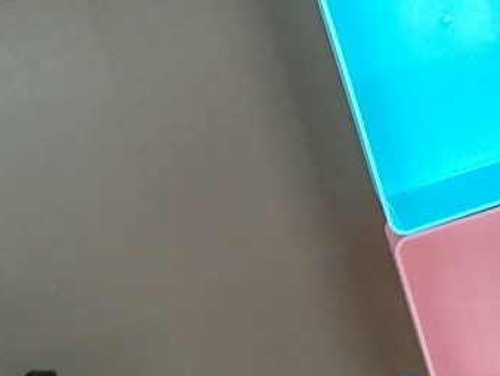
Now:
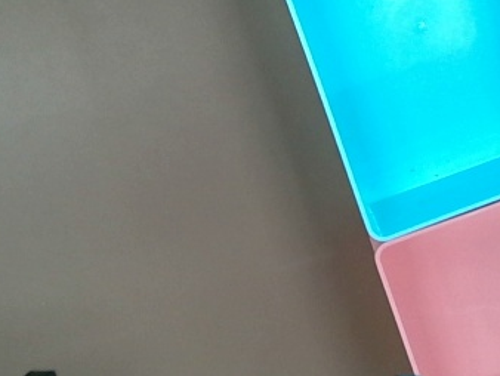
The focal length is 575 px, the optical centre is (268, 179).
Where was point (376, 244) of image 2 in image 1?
[395, 238]
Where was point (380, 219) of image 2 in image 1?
[401, 213]
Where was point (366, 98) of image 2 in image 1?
[387, 90]
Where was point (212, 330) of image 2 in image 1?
[223, 320]
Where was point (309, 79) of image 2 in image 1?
[332, 68]
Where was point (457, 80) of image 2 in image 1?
[481, 75]
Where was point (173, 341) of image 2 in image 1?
[183, 329]
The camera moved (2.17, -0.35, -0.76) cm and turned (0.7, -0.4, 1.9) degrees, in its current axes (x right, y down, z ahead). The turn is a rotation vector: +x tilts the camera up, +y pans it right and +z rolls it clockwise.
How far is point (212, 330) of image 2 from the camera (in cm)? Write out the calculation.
Same point in image 1: (223, 320)
Lens distortion: small
Corrected for the turn = (223, 320) rotated by (-0.7, 0.4, -1.9) degrees = (232, 329)
Parallax in x = 232 − 212 = 20 px
Pixels from centre = 232 − 268 = -36 px
Depth = (focal length × move right − pixels from centre × move ahead) ÷ parallax = (575 × 2.17 − (-36) × (-0.76)) ÷ 20 = (1247.75 − 27.36) ÷ 20 = 1220.39 ÷ 20 = 61.0 cm
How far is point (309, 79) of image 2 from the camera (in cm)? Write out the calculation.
Same point in image 1: (332, 68)
Lens distortion: small
Corrected for the turn = (332, 68) rotated by (-0.7, 0.4, -1.9) degrees = (332, 73)
Parallax in x = 332 − 309 = 23 px
Pixels from centre = 332 − 268 = 64 px
Depth = (focal length × move right − pixels from centre × move ahead) ÷ parallax = (575 × 2.17 − 64 × (-0.76)) ÷ 23 = (1247.75 − (-48.64)) ÷ 23 = 1296.39 ÷ 23 = 56.4 cm
